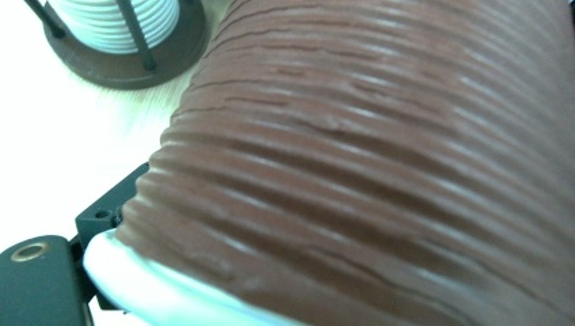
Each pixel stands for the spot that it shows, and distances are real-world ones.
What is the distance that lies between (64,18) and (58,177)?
3.81 inches

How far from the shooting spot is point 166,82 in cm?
21.1

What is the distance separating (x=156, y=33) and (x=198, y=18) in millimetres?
38

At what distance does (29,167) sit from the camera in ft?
0.588

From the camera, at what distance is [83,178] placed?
182mm

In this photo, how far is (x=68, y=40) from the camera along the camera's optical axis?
19.6 centimetres

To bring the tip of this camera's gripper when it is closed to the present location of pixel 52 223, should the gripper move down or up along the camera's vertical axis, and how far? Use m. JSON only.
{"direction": "down", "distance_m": 0.028}

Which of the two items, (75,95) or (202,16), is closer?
(75,95)

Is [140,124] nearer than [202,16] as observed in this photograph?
Yes

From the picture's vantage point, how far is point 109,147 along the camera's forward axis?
0.191 metres

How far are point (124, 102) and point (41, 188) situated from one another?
0.236 ft

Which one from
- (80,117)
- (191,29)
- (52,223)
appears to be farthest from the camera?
(191,29)

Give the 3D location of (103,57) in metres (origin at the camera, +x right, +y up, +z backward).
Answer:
(-0.124, 0.071, -0.197)

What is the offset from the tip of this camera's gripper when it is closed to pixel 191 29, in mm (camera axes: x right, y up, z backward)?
(-80, 106, -102)

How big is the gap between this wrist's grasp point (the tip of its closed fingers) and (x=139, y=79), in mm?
153

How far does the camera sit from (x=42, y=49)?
204 millimetres

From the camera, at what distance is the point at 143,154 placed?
193mm

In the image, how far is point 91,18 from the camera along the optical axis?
169 millimetres

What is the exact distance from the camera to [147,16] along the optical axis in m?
0.181

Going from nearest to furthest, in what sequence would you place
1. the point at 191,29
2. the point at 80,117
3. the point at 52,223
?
1. the point at 52,223
2. the point at 80,117
3. the point at 191,29

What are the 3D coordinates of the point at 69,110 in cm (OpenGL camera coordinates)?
(-14.5, 3.5, -19.4)

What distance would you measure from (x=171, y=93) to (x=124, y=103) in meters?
0.032

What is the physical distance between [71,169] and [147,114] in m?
0.057

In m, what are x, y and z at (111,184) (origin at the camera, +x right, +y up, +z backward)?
(-0.110, -0.013, -0.184)
